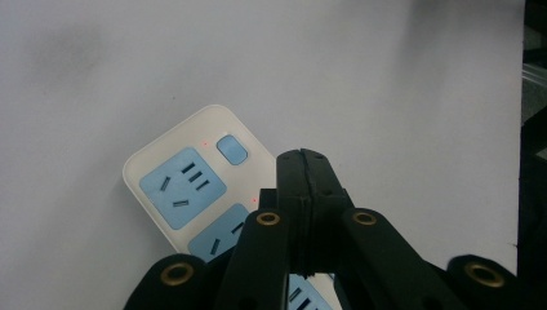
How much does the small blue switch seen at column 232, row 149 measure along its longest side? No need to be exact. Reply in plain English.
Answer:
The estimate for the length of the small blue switch seen at column 232, row 149 is 2 cm.
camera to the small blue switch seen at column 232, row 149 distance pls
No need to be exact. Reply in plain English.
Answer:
The distance between the lens and the small blue switch seen at column 232, row 149 is 16 cm.
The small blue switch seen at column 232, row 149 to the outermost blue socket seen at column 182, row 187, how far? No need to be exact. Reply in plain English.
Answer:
The vector from the small blue switch seen at column 232, row 149 to the outermost blue socket seen at column 182, row 187 has a length of 3 cm.
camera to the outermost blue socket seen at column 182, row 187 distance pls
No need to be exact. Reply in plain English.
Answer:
Looking through the camera, the outermost blue socket seen at column 182, row 187 is about 15 cm away.
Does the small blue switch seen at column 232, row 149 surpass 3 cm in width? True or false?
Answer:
False
